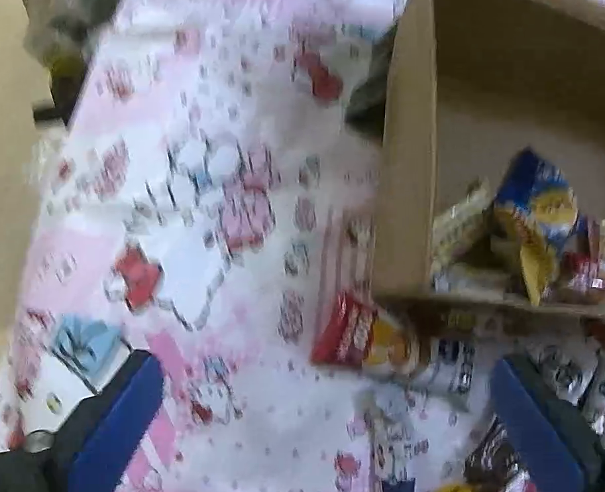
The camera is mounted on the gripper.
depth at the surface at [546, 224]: 21.6 cm
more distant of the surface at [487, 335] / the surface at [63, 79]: the surface at [63, 79]
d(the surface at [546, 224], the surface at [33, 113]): 67.1 cm
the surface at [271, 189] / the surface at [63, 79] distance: 56.5 cm
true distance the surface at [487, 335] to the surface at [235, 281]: 15.4 cm
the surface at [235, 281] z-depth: 23.8 cm
